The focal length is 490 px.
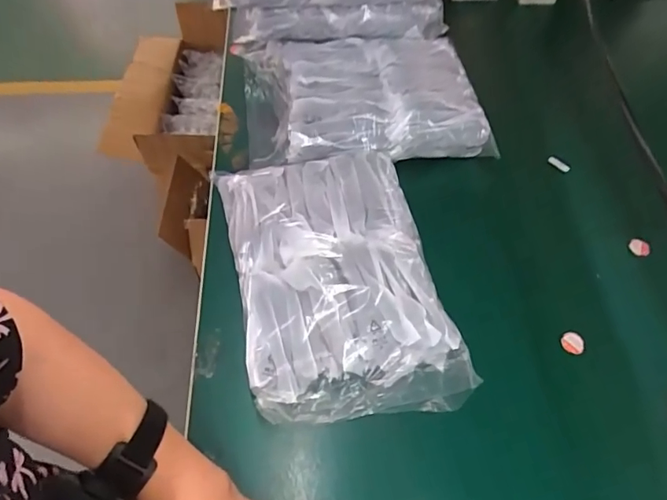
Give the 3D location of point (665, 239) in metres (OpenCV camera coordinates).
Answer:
(0.406, -0.013, 0.601)

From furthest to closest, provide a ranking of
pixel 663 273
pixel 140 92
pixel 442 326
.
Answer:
pixel 140 92
pixel 663 273
pixel 442 326

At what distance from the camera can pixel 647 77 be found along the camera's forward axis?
40.78 inches

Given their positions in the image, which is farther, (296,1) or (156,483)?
(296,1)

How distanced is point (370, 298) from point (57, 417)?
27.7 cm

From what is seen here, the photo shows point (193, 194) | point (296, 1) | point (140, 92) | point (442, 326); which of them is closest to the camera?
point (442, 326)

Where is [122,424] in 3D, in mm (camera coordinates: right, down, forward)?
(-156, 129, 362)

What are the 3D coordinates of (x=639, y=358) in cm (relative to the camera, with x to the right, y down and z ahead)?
(33.5, 11.8, 53.6)

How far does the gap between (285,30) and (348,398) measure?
0.544 meters

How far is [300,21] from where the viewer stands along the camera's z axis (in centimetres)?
70.7

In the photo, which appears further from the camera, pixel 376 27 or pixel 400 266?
pixel 376 27

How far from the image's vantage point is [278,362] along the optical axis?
0.479m

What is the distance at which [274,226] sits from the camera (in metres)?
0.525

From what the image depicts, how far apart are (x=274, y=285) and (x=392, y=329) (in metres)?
0.135

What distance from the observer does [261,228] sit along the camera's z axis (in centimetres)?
52.6

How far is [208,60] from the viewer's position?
1600 millimetres

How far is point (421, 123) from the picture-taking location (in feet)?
2.055

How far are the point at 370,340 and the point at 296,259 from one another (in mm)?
114

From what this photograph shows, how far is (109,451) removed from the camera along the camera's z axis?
0.355 meters

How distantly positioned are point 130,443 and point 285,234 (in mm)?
245

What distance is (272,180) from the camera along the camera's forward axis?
0.566 metres

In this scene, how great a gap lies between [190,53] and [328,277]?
51.09 inches

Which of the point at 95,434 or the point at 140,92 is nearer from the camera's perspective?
the point at 95,434
